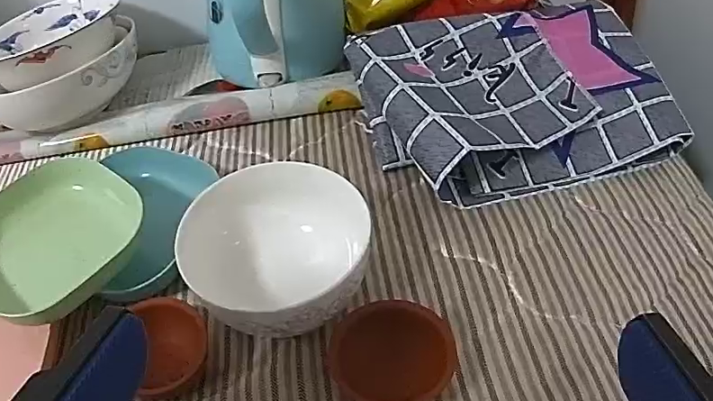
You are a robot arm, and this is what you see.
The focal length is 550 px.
Input: Would turning the camera right swing it toward or away from the teal plate seen at <165, 177>?
Output: away from
Input: To centre the teal plate seen at <165, 177> in view, should the wrist camera pan right or left?
Output: left
Input: Is a left pan the correct fix for the grey checked cloth seen at <500, 104> being off-centre?
Output: no
